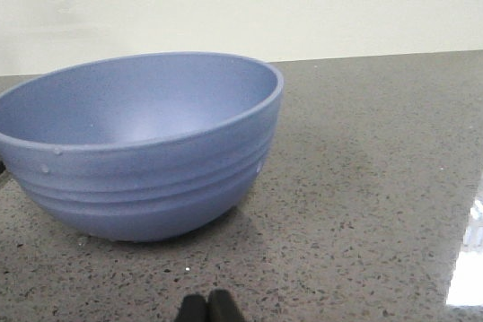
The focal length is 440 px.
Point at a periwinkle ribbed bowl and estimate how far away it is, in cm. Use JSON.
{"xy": [138, 144], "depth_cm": 16.4}
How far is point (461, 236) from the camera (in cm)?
22.2
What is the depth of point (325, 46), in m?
0.52
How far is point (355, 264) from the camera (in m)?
0.21
